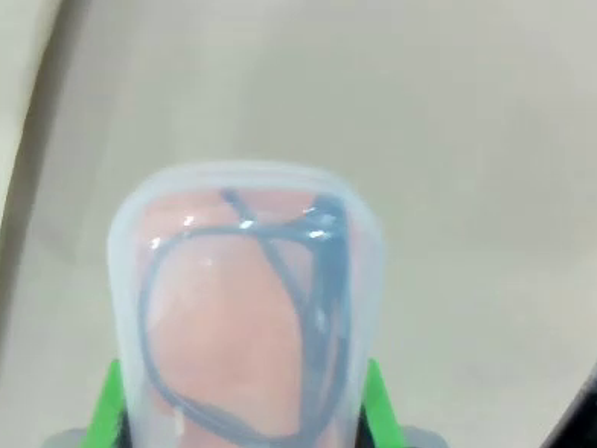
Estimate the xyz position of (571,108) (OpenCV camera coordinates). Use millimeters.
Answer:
(143, -61, 260)

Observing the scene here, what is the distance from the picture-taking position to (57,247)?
0.796 ft

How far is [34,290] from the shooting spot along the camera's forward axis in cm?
24.8

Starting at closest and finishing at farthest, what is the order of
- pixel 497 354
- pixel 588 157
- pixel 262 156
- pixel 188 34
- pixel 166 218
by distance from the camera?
pixel 166 218 → pixel 188 34 → pixel 262 156 → pixel 588 157 → pixel 497 354

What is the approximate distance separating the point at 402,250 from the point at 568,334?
0.435 feet

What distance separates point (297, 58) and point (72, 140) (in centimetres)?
10.5

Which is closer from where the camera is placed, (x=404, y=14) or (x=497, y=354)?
(x=404, y=14)

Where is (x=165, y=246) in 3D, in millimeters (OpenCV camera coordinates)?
(-29, 5, 118)

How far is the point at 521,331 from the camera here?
30.1cm

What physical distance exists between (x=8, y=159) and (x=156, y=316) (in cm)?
12.5

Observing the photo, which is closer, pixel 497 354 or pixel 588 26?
pixel 588 26

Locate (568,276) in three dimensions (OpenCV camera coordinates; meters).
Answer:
(0.158, 0.029, 0.294)

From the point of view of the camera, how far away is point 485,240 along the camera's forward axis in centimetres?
27.7

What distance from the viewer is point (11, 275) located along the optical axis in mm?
243

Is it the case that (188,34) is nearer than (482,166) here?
Yes

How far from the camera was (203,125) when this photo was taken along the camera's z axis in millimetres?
236

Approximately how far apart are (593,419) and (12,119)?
5.741ft

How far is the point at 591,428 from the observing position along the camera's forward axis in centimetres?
145.4

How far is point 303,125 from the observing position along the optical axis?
243mm

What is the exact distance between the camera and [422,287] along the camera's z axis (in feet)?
0.919

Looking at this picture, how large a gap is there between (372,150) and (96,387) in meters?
0.187

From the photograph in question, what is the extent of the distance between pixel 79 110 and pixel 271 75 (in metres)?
0.085

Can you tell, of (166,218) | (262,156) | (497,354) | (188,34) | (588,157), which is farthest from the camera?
(497,354)
